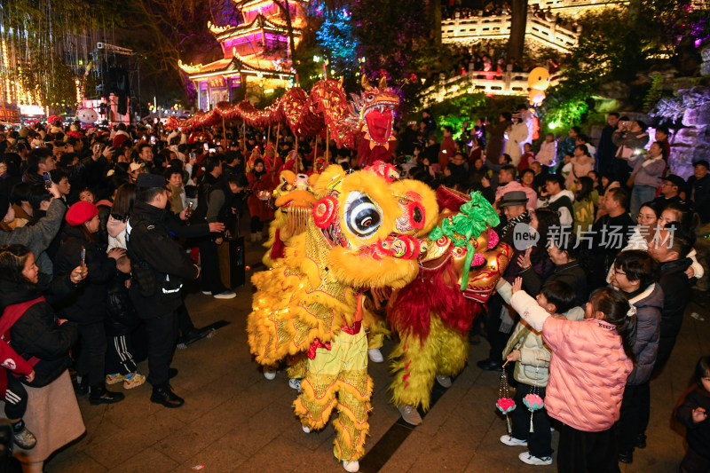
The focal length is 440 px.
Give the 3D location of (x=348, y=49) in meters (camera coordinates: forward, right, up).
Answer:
(17.86, -0.27, 7.53)

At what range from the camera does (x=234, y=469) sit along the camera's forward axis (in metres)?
2.90

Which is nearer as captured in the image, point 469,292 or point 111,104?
point 469,292

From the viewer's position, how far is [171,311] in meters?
3.42

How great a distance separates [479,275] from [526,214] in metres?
1.39

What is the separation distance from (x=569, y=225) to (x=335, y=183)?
2.98 metres

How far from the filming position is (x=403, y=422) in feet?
11.3

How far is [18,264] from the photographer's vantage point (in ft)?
7.94

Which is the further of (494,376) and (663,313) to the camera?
(494,376)

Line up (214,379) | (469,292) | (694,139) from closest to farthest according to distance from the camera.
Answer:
(469,292)
(214,379)
(694,139)

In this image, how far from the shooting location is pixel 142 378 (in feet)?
12.5

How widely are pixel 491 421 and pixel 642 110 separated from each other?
38.7ft

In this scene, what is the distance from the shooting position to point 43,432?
2.64 m

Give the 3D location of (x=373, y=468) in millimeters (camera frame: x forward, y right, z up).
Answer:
(2963, 121, -1546)

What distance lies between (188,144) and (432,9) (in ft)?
40.4

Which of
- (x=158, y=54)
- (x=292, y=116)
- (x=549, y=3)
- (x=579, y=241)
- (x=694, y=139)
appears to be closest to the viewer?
(x=579, y=241)

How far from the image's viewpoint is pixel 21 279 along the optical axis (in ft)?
7.95

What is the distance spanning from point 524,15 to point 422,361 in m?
15.9

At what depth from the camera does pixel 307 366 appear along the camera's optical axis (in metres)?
3.06

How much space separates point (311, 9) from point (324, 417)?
1016 inches

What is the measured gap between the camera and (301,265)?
8.80 feet

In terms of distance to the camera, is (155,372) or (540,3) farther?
(540,3)

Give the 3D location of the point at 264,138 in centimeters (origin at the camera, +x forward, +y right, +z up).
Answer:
(1236, -253, 272)
